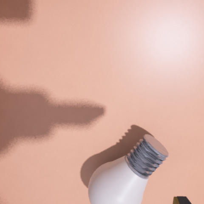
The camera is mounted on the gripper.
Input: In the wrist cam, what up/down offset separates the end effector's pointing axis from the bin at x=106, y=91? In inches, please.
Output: Up 0.5 inches.
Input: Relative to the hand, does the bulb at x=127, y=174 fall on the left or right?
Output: Right.
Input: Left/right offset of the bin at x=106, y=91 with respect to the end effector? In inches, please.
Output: Right 0.3 inches.
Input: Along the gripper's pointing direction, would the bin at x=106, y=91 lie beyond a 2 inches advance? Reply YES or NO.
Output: YES.
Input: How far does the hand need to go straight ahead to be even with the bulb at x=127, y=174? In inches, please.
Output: 2.7 inches.
